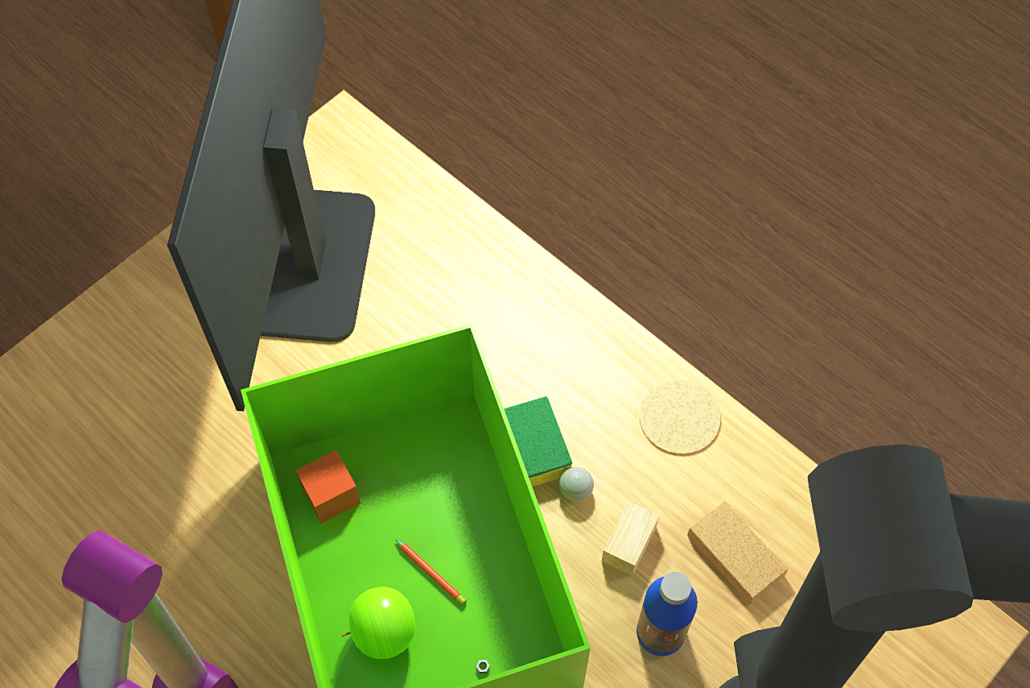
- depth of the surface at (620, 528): 1.48m
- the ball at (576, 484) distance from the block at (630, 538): 0.09m
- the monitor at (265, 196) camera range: 1.46m
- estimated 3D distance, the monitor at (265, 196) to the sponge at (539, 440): 0.42m
